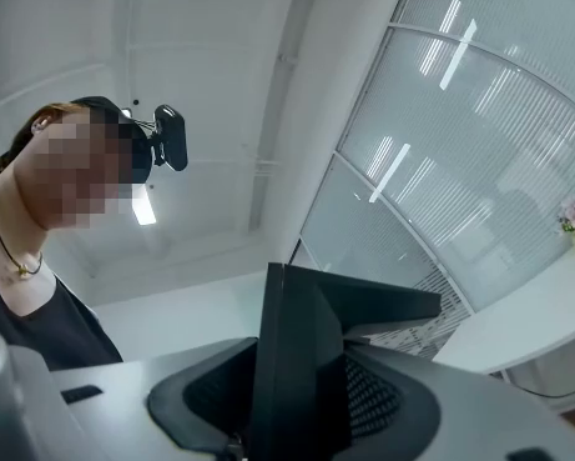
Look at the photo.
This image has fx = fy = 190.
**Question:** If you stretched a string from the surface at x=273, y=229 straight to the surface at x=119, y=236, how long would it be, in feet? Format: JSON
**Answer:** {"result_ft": 7.8}

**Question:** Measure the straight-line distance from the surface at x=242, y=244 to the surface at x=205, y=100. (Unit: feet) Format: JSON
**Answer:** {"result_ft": 7.5}

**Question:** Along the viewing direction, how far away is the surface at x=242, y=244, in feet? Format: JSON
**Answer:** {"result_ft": 10.9}

